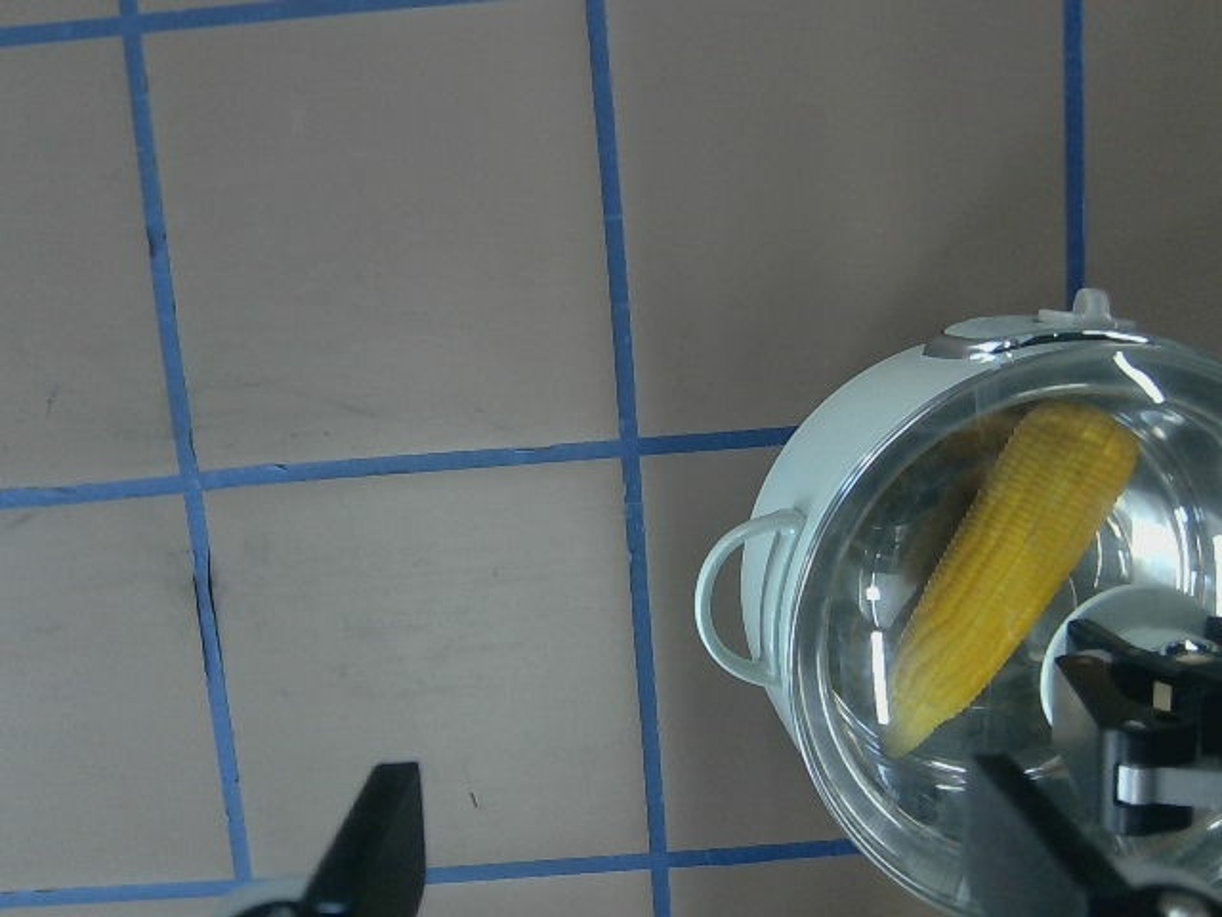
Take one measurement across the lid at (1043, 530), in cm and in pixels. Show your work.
True size ≈ 23.3 cm
Edge pixels: (849, 831), (1166, 342)
Size in the image = √((1166 - 849)² + (831 - 342)²) = 583 px
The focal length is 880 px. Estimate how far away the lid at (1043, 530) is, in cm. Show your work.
Depth = focal length · true size / size in the image = 880 · 23.3 / 583 = 35.2 cm
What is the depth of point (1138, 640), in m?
0.301
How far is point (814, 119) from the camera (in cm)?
45.4
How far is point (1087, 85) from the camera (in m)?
0.451
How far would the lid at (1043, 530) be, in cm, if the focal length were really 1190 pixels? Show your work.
Depth = focal length · true size / size in the image = 1190 · 23.3 / 583 = 47.6 cm
